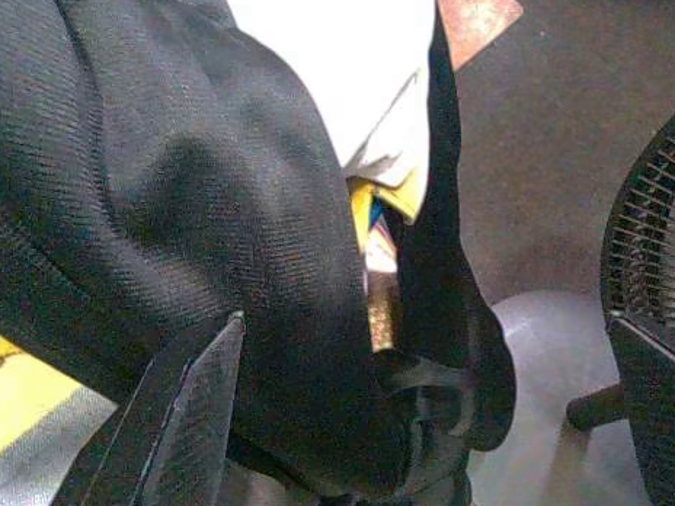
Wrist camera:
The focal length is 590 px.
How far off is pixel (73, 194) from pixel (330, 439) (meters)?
Best guess: 0.099 meters.
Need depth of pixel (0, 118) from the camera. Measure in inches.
Maybe 3.6 inches.
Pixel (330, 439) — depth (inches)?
About 6.5 inches from the camera.
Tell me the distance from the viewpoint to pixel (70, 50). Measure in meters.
0.103 meters or so.
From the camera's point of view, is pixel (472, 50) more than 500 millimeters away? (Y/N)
Y
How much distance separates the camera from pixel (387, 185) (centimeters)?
Roughly 19.8 centimeters.
